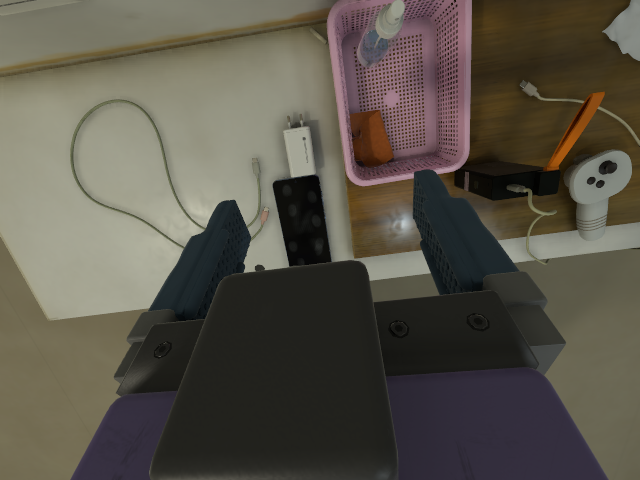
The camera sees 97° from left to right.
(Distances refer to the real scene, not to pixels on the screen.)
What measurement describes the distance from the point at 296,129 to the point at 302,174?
2.48 inches

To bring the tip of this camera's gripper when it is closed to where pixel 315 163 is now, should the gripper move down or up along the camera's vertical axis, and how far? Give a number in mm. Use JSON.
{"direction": "up", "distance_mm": 102}

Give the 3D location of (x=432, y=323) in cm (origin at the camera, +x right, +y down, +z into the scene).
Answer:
(2.6, 2.0, 6.6)

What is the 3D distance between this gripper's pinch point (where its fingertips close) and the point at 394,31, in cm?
22.3

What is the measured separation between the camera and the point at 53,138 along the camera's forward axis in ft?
1.407

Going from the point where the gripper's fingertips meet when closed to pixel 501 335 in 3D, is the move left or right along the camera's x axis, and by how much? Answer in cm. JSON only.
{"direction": "right", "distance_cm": 3.6}

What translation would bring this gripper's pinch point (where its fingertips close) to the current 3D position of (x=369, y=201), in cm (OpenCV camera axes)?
(7.5, -4.3, 28.8)

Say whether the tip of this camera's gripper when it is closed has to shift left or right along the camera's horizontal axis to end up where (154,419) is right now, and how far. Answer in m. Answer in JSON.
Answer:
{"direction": "left", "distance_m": 0.038}

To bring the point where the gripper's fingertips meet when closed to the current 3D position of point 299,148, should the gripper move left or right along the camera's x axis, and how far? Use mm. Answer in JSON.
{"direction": "left", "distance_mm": 33}

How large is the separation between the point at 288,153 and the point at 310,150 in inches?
1.28

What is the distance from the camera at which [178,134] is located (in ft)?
1.402

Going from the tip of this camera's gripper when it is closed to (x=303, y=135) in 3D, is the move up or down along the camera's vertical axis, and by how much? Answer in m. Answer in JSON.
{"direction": "up", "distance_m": 0.131}

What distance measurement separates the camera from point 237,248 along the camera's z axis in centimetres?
14.9

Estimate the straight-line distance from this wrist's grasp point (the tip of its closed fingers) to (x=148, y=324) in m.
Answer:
0.099

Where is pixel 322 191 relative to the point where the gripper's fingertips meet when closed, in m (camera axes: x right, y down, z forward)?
(0.001, -0.061, 0.301)

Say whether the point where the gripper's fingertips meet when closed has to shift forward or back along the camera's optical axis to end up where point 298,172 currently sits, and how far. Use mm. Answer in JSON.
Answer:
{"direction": "forward", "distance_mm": 263}

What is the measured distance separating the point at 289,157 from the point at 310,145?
3.5cm

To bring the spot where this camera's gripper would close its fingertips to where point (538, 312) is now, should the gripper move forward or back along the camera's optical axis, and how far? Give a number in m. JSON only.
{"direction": "back", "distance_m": 0.083}

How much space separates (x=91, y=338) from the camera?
108.3cm

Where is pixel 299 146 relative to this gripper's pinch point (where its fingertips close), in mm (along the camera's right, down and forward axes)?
(-33, -117, 250)
